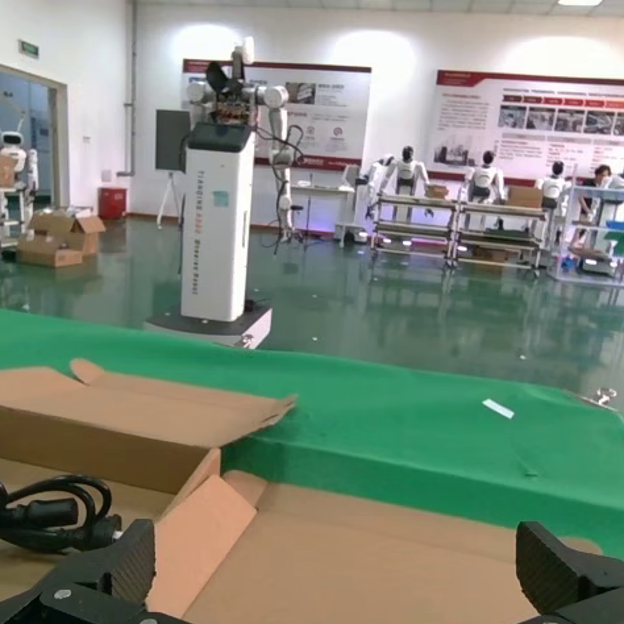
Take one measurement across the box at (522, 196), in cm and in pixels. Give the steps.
Real span ≈ 34.0 cm
Endpoints: (509, 195), (541, 198)
Span in the image = √((541 − 509)² + (198 − 195)²) = 32 px
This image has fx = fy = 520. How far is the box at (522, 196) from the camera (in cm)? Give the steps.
Distance from the camera = focal length × real span / span in the image = 520 × 34.0 / 32 = 552.5 cm
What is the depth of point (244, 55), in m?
2.489
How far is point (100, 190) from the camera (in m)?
6.634
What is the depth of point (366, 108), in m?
6.178
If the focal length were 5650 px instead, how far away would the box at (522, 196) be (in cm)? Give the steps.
Distance from the camera = focal length × real span / span in the image = 5650 × 34.0 / 32 = 6003.1 cm
